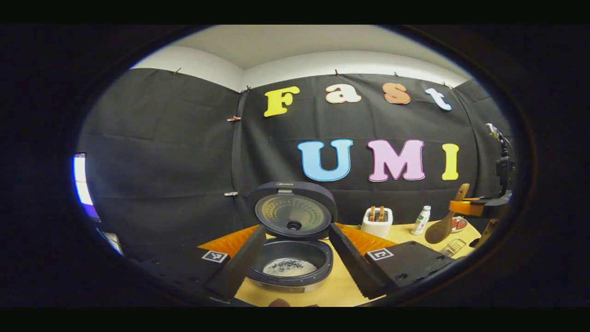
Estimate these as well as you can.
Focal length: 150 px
Operator: Depth of the dark rice cooker located at x=290, y=271 from the viewer?
(A) 34.2 cm (B) 69.9 cm
Robot: (A) 34.2 cm
Operator: What's the distance to the white toaster located at x=376, y=224 from the camera position?
(A) 118.0 cm (B) 48.6 cm (C) 75.7 cm
Robot: (B) 48.6 cm
Operator: is the point at x=392, y=103 nearer to camera compared to the point at x=240, y=156
(A) Yes (B) No
Robot: (A) Yes
Operator: How far away from the viewer does the point at x=199, y=103 sit?
(A) 81.8 cm (B) 42.4 cm (C) 22.0 cm
Robot: (A) 81.8 cm
Operator: From where the camera is, is the point at x=236, y=113 the more distant one compared to the point at x=179, y=190?
(A) No (B) Yes
Robot: (B) Yes
Operator: How far off is the point at x=350, y=123 from whoever took this picture?
(A) 40.1 cm (B) 19.1 cm (C) 83.8 cm
Robot: (C) 83.8 cm
